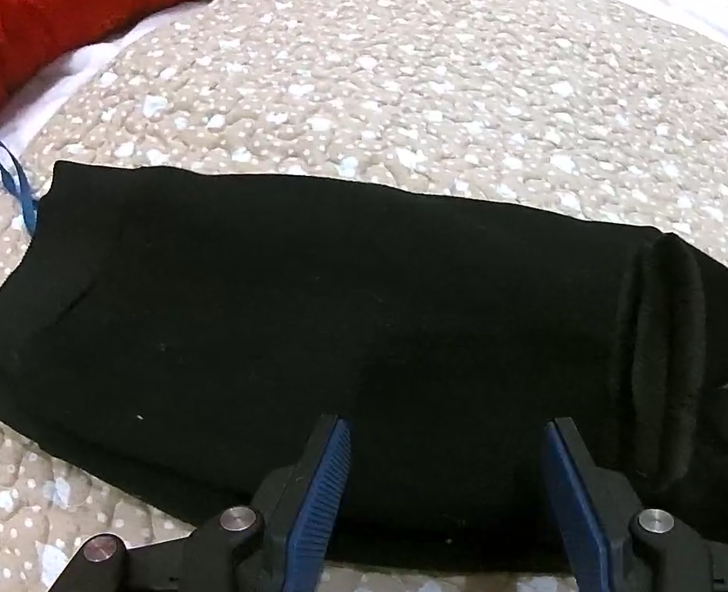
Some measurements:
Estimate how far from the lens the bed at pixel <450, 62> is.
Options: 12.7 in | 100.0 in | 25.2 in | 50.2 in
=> 12.7 in
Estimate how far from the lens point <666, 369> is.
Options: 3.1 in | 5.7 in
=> 5.7 in
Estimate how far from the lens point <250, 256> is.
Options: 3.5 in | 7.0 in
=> 7.0 in
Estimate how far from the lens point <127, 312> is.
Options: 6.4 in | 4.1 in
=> 6.4 in
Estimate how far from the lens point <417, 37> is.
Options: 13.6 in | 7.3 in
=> 13.6 in
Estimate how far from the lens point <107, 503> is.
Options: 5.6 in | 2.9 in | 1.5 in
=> 5.6 in
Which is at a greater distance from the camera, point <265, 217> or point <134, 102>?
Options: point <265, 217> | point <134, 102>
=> point <134, 102>
